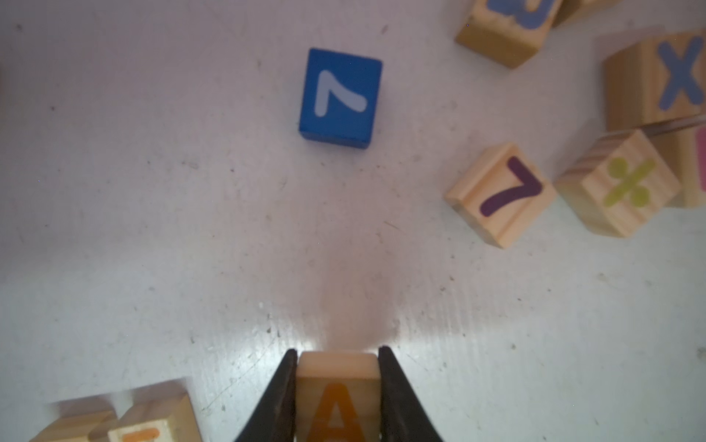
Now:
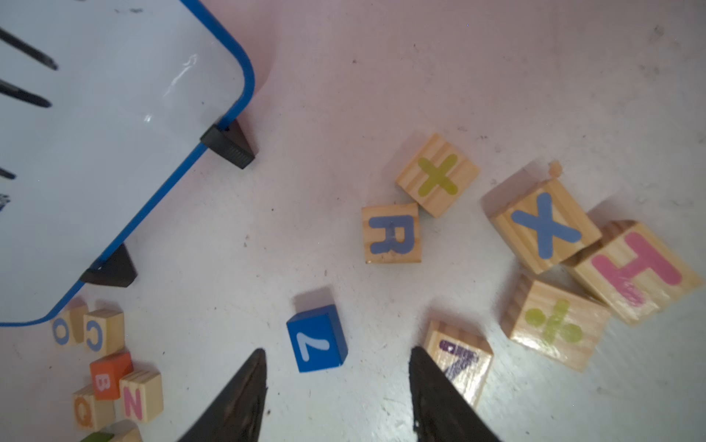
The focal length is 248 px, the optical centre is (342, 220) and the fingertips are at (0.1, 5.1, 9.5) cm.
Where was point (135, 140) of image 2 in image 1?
out of view
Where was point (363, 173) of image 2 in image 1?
out of view
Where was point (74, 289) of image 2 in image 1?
out of view
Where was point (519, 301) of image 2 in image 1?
[599, 153]
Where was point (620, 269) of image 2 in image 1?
out of view
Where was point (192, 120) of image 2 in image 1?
out of view
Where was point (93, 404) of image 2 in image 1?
out of view
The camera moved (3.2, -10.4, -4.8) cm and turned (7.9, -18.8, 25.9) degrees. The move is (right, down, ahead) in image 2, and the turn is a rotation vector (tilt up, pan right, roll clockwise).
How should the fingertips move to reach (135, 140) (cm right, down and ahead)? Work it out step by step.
In image 1: out of view, so can't triangulate
Depth by eye ≈ 14.4 cm
Right of the camera ≈ -12.0 cm
Down from the camera ≈ -4.4 cm
Offset = (right, down, depth) - fingertips = (-12.0, -4.4, 14.4) - (0.1, 5.1, 9.5) = (-12.1, -9.5, 4.9) cm
Between the fingers? no
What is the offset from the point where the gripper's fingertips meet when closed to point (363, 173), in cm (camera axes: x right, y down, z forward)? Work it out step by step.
In image 1: out of view, so can't triangulate
Depth by eye ≈ 15.2 cm
Right of the camera ≈ 1.3 cm
Down from the camera ≈ -2.7 cm
Offset = (right, down, depth) - fingertips = (1.3, -2.7, 15.2) - (0.1, 5.1, 9.5) = (1.2, -7.8, 5.7) cm
Between the fingers? no
